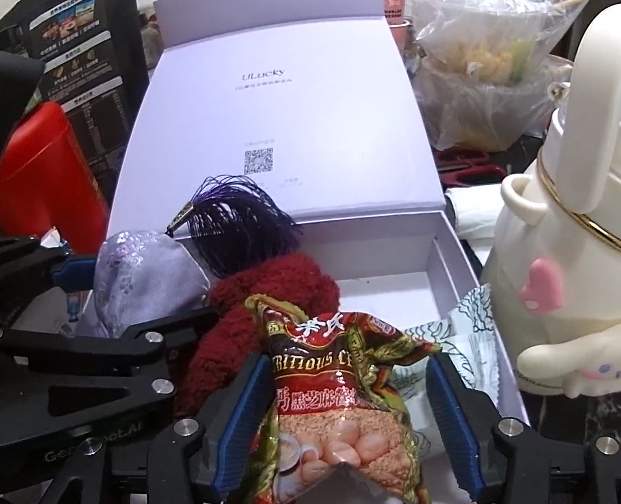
**Looking at this photo, what's the depth of the surface at x=221, y=157?**
219 mm

**depth of the surface at x=381, y=280**
229 mm

**Tell me how far into the scene the surface at x=138, y=139 sits, measured from the camera.**
237 mm

**Estimate, in the real 3D scene, the distance from the surface at x=537, y=74 to the surface at x=165, y=97.**
352 mm

**Quick check: how far is the surface at x=217, y=183 from the surface at x=479, y=458?**
199 mm

**What distance separates the surface at x=217, y=183 from the camera?**
210 mm

**Let me know how far beyond the surface at x=479, y=458 the surface at x=165, y=97 sits along the viewing direction.**
191 mm

